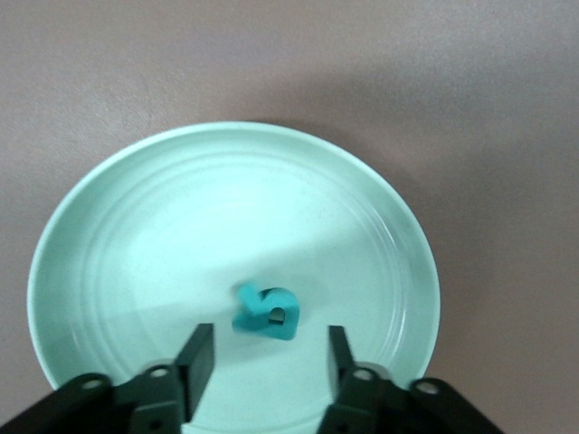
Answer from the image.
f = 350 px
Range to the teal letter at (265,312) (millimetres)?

Looks like 185 millimetres.

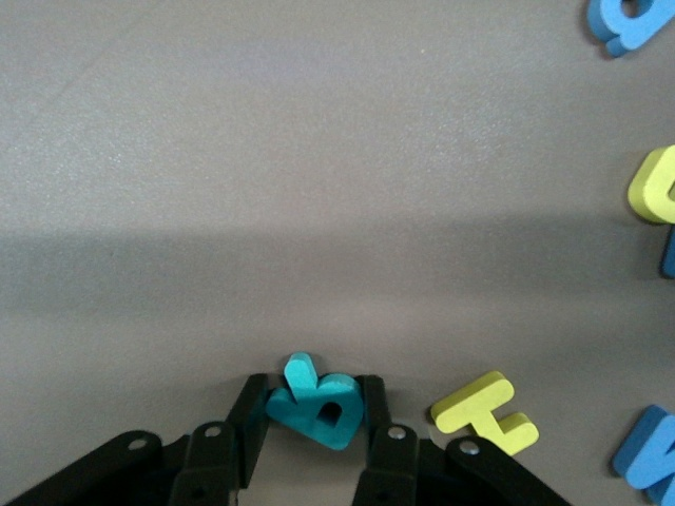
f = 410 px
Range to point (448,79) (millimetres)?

Looks like 143 millimetres.

